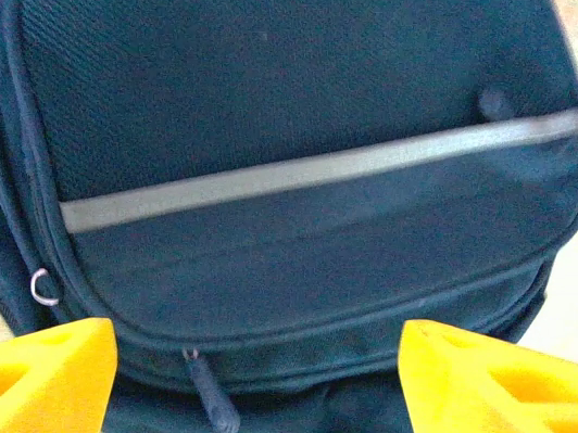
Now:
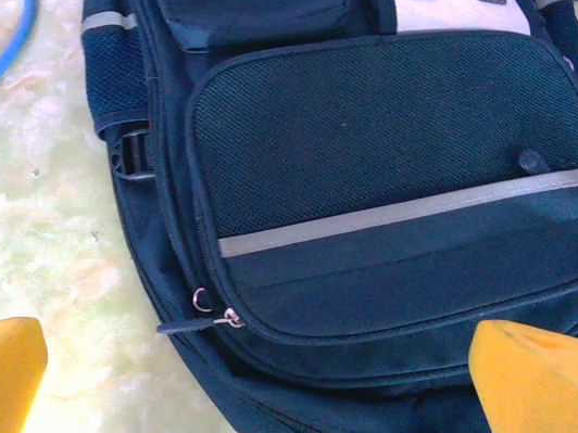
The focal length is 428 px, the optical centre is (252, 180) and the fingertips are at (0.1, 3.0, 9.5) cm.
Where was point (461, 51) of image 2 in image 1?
out of view
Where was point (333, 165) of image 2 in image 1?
[235, 98]
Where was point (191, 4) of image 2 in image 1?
out of view
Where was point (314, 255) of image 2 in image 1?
[201, 228]
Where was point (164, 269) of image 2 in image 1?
out of view
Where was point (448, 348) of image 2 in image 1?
[373, 334]
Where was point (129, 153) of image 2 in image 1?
out of view
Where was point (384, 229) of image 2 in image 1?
[300, 191]
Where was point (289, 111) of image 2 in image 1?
[176, 11]
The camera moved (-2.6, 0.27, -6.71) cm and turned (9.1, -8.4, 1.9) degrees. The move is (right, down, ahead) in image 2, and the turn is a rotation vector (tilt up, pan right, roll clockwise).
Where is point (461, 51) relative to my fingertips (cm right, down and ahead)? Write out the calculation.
Same point in image 1: out of view, so can't triangulate
Depth by eye ~ 25.4 cm
Right of the camera ~ 12.5 cm
Down from the camera ~ -7.8 cm
Offset = (right, down, depth) - fingertips = (12.5, -7.8, 25.4) - (0.1, 3.0, 9.5) = (12.4, -10.8, 15.9) cm
Is that point where the fingertips would close? no
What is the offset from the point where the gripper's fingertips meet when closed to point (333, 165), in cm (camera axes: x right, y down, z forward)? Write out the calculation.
Same point in image 1: (235, 98)
Lens distortion: small
Without the rotation = (235, 98) rotated by (-9.1, 8.4, -1.9) degrees = (296, 166)
Disparity in x = 296 - 333 = -37 px
Pixels from centre = 296 - 252 = 44 px
Depth = (focal length * move right - pixels from centre * move ahead) / disparity = (428 * (-2.6) - 44 * (-6.71)) / (-37) = (-1112.8 - (-295.24)) / (-37) = -817.56 / (-37) = 22.1 cm
Right of the camera = (x - centre x) * depth / focal length = (333 - 252) * 22.1 / 428 = 4.2 cm
Down from the camera = (y - centre y) * depth / focal length = (165 - 180) * 22.1 / 428 = -0.8 cm
Offset = (right, down, depth) - fingertips = (4.2, -0.8, 22.1) - (0.1, 3.0, 9.5) = (4.1, -3.8, 12.6) cm
Is that point where the fingertips would close? no
